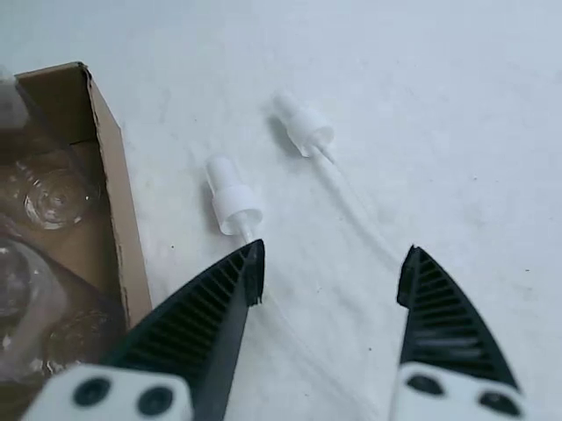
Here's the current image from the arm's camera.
estimated depth of the spot at pixel <265, 207>: 0.232 meters
estimated depth of the spot at pixel <443, 52>: 0.308 meters
estimated depth of the spot at pixel <71, 55>: 0.301 meters
estimated depth of the spot at pixel <337, 262>: 0.214 meters
estimated depth of the spot at pixel <546, 39>: 0.319 meters
estimated depth of the spot at pixel <96, 177>: 0.240 meters
the spot at pixel <546, 39> ↔ the spot at pixel <443, 52> distance: 0.090 meters
d(the spot at pixel <71, 55>, the spot at pixel <96, 177>): 0.125 meters
